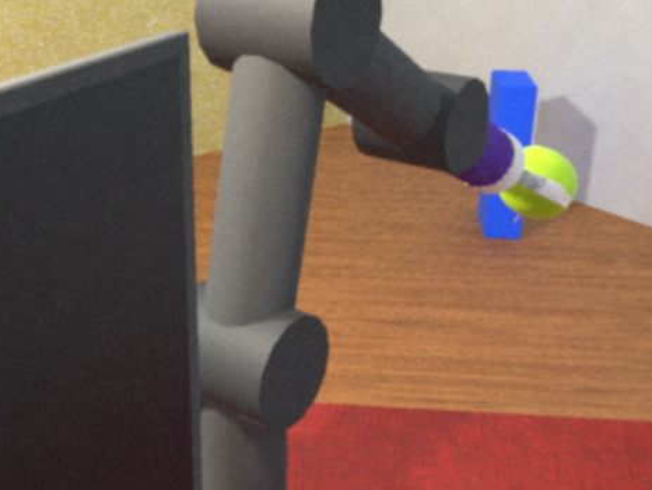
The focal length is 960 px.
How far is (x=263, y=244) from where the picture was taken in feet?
1.972

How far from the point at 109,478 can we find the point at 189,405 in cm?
6.4

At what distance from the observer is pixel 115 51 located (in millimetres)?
359

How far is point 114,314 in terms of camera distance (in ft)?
1.264

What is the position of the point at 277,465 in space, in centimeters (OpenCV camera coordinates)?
(-3.3, 15.2, 66.3)

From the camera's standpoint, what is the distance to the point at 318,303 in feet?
9.627

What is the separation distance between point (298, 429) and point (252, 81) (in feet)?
1.326

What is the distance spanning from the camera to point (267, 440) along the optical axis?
2.121ft

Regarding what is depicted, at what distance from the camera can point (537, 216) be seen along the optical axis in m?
1.025

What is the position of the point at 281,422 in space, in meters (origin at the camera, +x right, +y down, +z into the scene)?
(-0.029, 0.116, 0.627)

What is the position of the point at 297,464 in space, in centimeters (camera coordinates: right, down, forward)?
(-2.5, 19.0, 83.5)

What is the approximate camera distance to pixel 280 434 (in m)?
0.656

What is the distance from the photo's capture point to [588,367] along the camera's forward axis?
263.1cm

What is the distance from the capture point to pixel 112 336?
0.387m
